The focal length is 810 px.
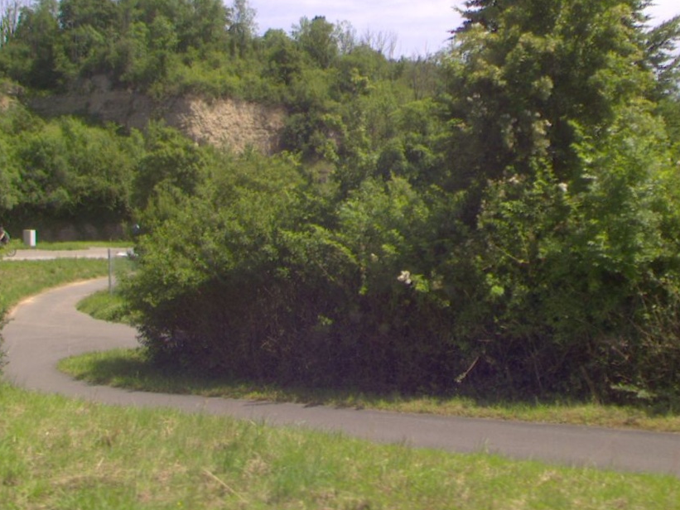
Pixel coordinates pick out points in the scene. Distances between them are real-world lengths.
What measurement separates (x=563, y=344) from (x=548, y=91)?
3864mm

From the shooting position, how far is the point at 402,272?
12.9 m

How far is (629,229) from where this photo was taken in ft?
38.2

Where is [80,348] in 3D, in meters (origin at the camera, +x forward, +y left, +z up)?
(23.83, 7.62, -2.66)

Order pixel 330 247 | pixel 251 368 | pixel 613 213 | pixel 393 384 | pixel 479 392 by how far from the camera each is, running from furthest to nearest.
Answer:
pixel 251 368
pixel 330 247
pixel 393 384
pixel 479 392
pixel 613 213

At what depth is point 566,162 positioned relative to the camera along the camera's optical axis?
46.4 feet

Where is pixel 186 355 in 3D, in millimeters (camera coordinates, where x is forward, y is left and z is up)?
(17450, 3284, -2082)

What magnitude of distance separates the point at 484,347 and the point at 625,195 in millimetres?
3162

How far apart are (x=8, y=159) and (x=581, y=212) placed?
62815mm

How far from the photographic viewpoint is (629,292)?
37.2ft

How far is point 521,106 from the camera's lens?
504 inches

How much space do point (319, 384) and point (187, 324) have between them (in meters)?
4.88

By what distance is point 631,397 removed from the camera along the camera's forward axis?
12162 millimetres

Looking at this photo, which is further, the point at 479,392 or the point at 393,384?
the point at 393,384

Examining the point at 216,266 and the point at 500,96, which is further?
the point at 216,266

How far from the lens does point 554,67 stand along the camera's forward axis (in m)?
13.4

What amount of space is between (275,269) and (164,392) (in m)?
3.16

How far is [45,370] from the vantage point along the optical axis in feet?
63.2

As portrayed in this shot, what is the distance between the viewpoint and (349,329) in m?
14.2

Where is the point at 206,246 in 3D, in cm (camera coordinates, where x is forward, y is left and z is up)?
(1725, 283, 19)

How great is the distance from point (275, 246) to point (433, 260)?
3.35 m

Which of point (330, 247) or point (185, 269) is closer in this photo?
point (330, 247)

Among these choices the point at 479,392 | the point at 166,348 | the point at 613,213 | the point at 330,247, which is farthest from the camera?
the point at 166,348
